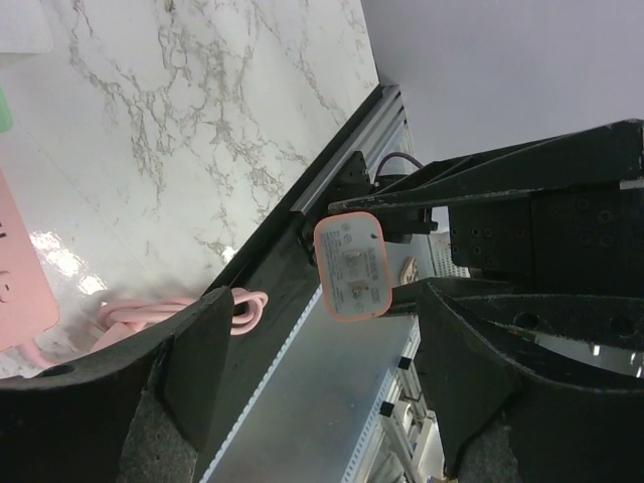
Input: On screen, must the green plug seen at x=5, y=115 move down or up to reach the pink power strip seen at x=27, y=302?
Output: down
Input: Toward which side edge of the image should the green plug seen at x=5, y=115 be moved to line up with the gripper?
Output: right
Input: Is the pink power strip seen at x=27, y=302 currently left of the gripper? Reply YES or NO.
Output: YES
